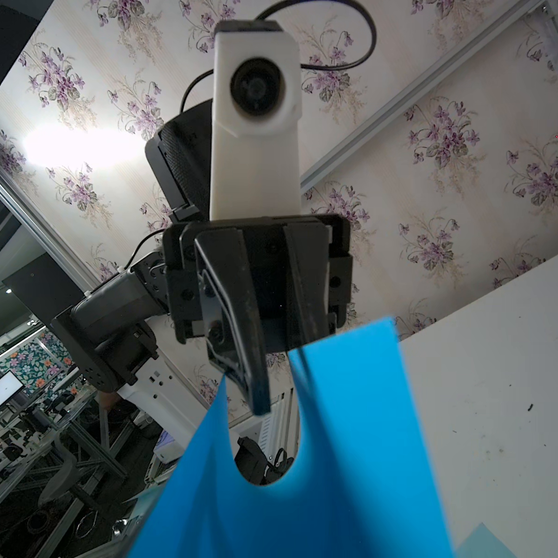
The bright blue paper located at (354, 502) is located 1.3 inches from the end effector's fingertips.
